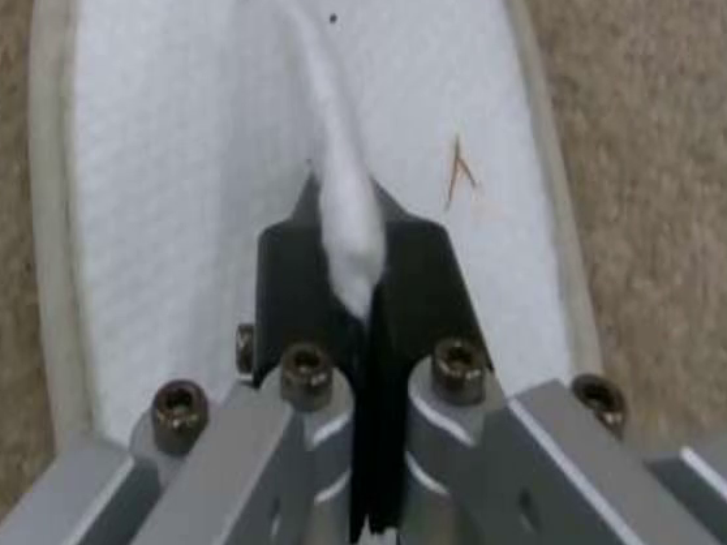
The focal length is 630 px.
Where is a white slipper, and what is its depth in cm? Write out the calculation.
Location: (172, 117)
Opposite edges: (31, 102), (534, 42)
Span in the image = √((534 - 31)² + (102 - 42)²) = 507 px
Real span ≈ 11.9 cm
Distance from the camera = focal length · real span / span in the image = 630 · 11.9 / 507 = 14.8 cm
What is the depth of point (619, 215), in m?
0.147
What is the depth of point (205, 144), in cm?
13.4
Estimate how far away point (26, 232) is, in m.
0.130
